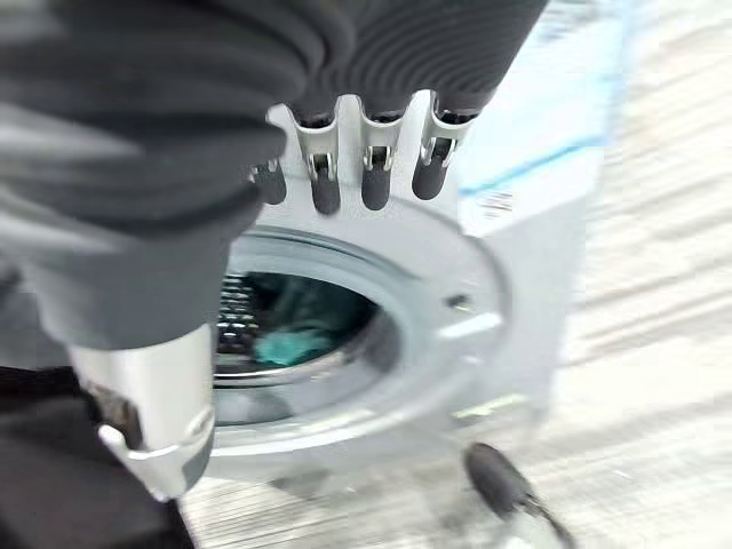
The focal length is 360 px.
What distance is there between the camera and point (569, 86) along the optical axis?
0.627ft

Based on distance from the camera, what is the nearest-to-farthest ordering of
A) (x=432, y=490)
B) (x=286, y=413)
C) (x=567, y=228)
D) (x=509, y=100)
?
(x=509, y=100) → (x=567, y=228) → (x=286, y=413) → (x=432, y=490)

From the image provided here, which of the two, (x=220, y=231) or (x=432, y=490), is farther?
(x=432, y=490)

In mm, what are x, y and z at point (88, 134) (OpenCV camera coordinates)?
(-31, -19, 43)

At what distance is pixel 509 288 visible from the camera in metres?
0.29

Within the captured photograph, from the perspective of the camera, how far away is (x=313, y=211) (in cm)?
22.4

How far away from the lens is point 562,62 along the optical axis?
181 mm

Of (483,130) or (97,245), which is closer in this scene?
(97,245)

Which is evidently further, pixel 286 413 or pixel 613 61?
pixel 286 413

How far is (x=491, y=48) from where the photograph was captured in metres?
0.07

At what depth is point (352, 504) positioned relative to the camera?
2.078ft

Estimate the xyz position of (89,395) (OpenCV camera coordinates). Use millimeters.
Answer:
(-53, 21, 74)

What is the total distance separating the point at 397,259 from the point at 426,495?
0.51 metres

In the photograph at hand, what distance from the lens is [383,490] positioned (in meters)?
0.63

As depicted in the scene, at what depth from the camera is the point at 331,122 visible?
4.44 inches

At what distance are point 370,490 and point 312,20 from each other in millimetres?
702

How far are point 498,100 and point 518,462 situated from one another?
551mm

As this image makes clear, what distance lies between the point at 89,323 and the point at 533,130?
22.4 centimetres

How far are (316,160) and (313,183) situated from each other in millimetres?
19

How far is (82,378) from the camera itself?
0.231 feet

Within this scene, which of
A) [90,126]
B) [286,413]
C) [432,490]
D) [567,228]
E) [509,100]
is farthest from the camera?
[432,490]

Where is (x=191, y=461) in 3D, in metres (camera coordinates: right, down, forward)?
(-0.041, 0.045, 0.096)

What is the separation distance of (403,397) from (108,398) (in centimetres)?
37.1
